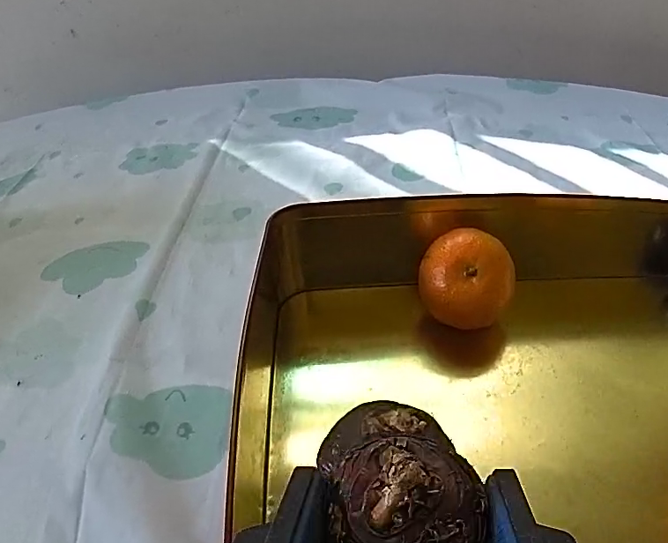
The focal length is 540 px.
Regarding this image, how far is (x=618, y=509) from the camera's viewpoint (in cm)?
15.7

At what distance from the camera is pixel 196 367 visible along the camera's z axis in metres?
0.227

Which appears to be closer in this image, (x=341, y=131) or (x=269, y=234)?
(x=269, y=234)

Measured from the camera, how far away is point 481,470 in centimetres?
17.7

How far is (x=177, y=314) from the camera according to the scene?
0.254m

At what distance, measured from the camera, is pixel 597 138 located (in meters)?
0.384

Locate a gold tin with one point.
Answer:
(256, 376)

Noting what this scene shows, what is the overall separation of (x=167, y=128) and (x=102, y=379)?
0.878 feet

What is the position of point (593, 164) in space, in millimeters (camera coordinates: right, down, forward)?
(180, -80, 348)

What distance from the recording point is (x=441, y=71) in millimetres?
588

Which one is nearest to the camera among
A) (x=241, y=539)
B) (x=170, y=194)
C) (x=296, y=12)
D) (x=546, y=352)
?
(x=241, y=539)

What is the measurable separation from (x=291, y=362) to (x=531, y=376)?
10.0 centimetres

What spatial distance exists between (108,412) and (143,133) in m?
0.289

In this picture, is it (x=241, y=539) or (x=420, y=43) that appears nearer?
(x=241, y=539)

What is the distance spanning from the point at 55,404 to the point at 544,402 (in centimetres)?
21.0

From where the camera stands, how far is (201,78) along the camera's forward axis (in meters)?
0.617

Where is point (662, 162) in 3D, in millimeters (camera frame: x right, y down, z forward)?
(246, -91, 355)

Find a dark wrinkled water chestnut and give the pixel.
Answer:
[401, 512]

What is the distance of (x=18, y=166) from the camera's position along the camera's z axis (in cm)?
42.3
